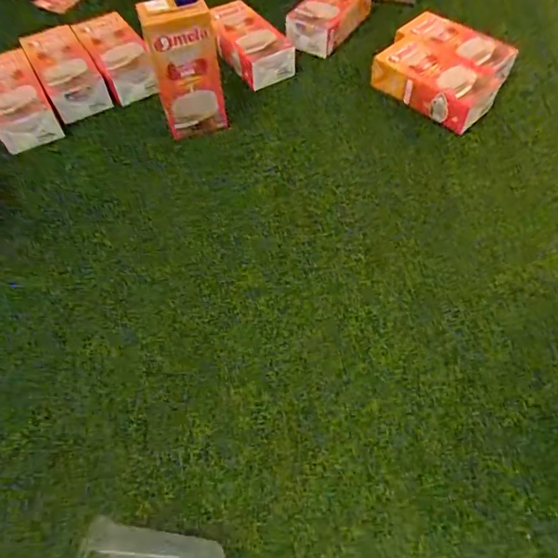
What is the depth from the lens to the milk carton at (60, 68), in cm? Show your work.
Edges: (45, 30), (91, 116)
Real size across the view ≈ 17.6 cm
Size in pixels = √((91 − 45)² + (116 − 30)²) = 98 px
Focal length ≈ 440 px
Depth = focal length × real size ÷ size in pixels = 440 × 17.6 ÷ 98 = 79.0 cm
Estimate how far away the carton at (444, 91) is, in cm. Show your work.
Edges: (376, 54), (487, 112)
Real size across the view ≈ 22.0 cm
Size in pixels = √((487 − 376)² + (112 − 54)²) = 125 px
Depth = focal length × real size ÷ size in pixels = 440 × 22.0 ÷ 125 = 77.4 cm
